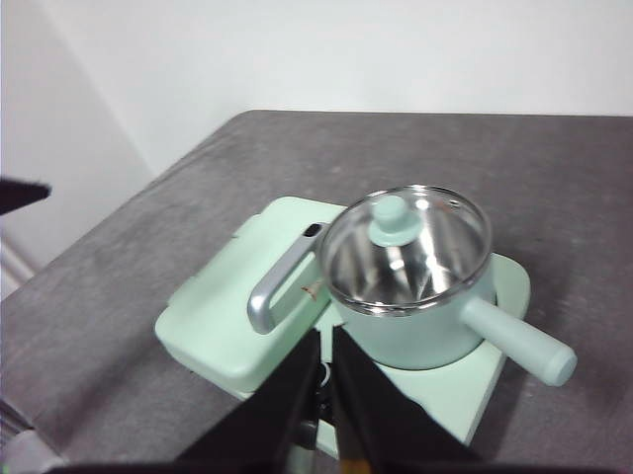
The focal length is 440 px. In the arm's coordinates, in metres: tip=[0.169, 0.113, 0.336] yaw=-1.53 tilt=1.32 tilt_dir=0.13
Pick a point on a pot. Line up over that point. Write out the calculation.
Pot: at (420, 327)
Spot straight below the gripper: below the picture
Gap right in the picture ~ 0.017 m
Gap up in the picture ~ 0.166 m
Picture right, in the arm's axes = (cos(yaw), sin(yaw)) = (cos(-1.53), sin(-1.53)) = (0.041, -0.999)
Picture up, in the arm's axes = (-sin(yaw), cos(yaw)) = (0.999, 0.041)
Move = gap right * picture right + gap up * picture up = 0.017 * (0.041, -0.999) + 0.166 * (0.999, 0.041) = (0.167, -0.010) m
Goal = tip + move = (0.169, 0.113) + (0.167, -0.010) = (0.336, 0.103) m
Length of the move = sqrt(0.167**2 + (-0.010)**2) = 0.167 m
Lined up before moving (within 0.02 m)? 0.167 >= 0.02, so no
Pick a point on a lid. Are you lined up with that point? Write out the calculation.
Lid: at (406, 248)
Spot straight below the gripper: below the picture
Gap right in the picture ~ 0.020 m
Gap up in the picture ~ 0.227 m
Picture right, in the arm's axes = (cos(yaw), sin(yaw)) = (cos(-1.53), sin(-1.53)) = (0.041, -0.999)
Picture up, in the arm's axes = (-sin(yaw), cos(yaw)) = (0.999, 0.041)
Move = gap right * picture right + gap up * picture up = 0.020 * (0.041, -0.999) + 0.227 * (0.999, 0.041) = (0.228, -0.011) m
Goal = tip + move = (0.169, 0.113) + (0.228, -0.011) = (0.397, 0.102) m
Length of the move = sqrt(0.228**2 + (-0.011)**2) = 0.228 m
Lined up (within 0.02 m)? 0.228 >= 0.02, so no
